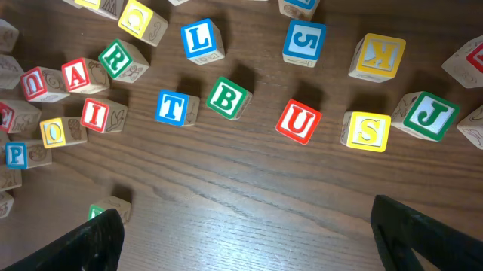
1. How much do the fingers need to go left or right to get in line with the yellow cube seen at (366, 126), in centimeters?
That's 10.2 cm to the right.
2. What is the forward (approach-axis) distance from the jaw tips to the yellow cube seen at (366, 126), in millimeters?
111 mm more.
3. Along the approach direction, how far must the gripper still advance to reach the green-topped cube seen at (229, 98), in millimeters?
Something like 141 mm.
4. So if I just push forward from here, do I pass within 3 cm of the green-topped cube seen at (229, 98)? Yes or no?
Yes.
